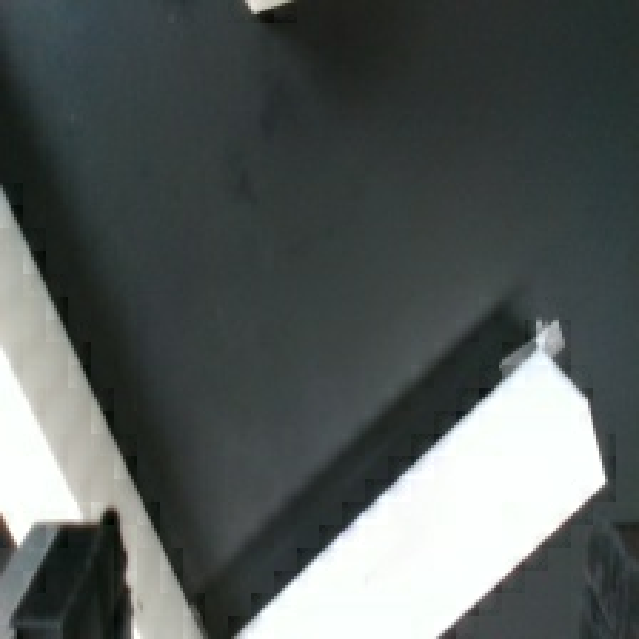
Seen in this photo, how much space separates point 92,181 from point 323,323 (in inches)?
3.33

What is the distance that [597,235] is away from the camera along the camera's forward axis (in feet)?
0.565

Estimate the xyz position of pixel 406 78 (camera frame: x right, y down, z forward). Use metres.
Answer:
(0.029, -0.046, 0.157)

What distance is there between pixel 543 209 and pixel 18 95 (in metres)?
0.184

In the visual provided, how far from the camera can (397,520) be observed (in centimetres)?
16.8

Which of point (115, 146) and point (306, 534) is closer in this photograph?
point (115, 146)

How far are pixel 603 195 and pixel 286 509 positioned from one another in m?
0.139

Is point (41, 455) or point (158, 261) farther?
point (158, 261)

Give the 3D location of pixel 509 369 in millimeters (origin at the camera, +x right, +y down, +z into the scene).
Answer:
(73, 12, 178)

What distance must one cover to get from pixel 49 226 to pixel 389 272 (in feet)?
0.391

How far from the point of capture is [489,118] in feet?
0.530

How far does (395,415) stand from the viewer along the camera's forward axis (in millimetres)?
178

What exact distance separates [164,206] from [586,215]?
0.155 meters

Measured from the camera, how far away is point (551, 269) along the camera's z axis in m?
0.173

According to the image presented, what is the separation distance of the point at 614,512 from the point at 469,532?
8.6 cm

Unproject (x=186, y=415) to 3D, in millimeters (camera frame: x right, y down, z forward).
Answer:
(-52, 21, 170)

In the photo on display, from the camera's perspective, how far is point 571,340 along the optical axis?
179 mm

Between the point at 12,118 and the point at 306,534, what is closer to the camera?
the point at 12,118

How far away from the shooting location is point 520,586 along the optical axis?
196 millimetres

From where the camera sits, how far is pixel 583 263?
17.4 cm

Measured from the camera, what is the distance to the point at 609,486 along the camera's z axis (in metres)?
0.191
